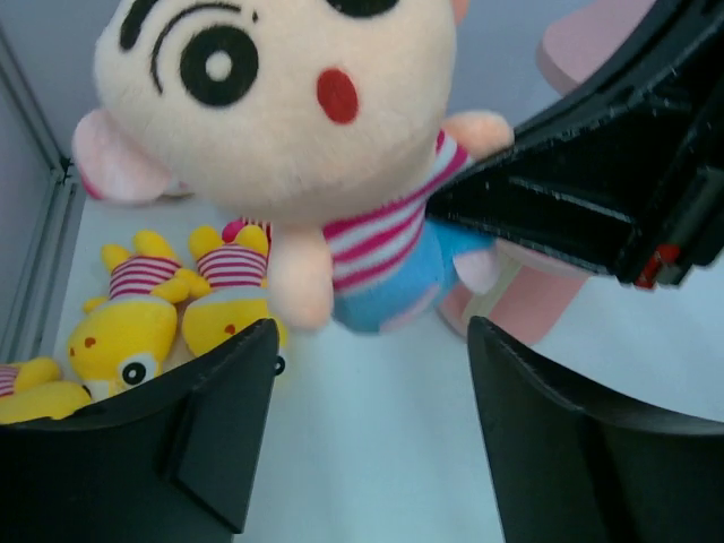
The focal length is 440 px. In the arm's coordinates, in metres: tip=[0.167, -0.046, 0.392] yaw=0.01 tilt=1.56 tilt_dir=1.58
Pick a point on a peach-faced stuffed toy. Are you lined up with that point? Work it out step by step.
Peach-faced stuffed toy: at (295, 112)
Where the gripper would land if it went straight down: (319, 531)
Error right in the image: about -0.029 m
Error up in the image: about 0.028 m
Image right, in the arm's axes = (cos(yaw), sin(yaw)) = (cos(0.01), sin(0.01)) = (1.000, 0.010)
Image up, in the arm's axes = (-sin(yaw), cos(yaw)) = (-0.010, 1.000)
Move = error right * image right + error up * image up = -0.029 * (1.000, 0.010) + 0.028 * (-0.010, 1.000) = (-0.029, 0.028) m
Target = tip + move = (0.167, -0.046) + (-0.029, 0.028) = (0.138, -0.018) m
Distance to move = sqrt((-0.029)^2 + 0.028^2) = 0.040 m
Lined up (within 0.02 m)? 0.040 >= 0.02, so no
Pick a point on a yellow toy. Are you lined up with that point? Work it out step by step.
Yellow toy: at (119, 347)
Where the gripper would land if it went straight down: (319, 531)
Error right in the image: about -0.217 m
Error up in the image: about 0.142 m
Image right, in the arm's axes = (cos(yaw), sin(yaw)) = (cos(0.01), sin(0.01)) = (1.000, 0.010)
Image up, in the arm's axes = (-sin(yaw), cos(yaw)) = (-0.010, 1.000)
Move = error right * image right + error up * image up = -0.217 * (1.000, 0.010) + 0.142 * (-0.010, 1.000) = (-0.218, 0.140) m
Target = tip + move = (0.167, -0.046) + (-0.218, 0.140) = (-0.051, 0.094) m
Distance to move = sqrt((-0.218)^2 + 0.140^2) = 0.259 m
Lined up (within 0.02 m)? 0.259 >= 0.02, so no
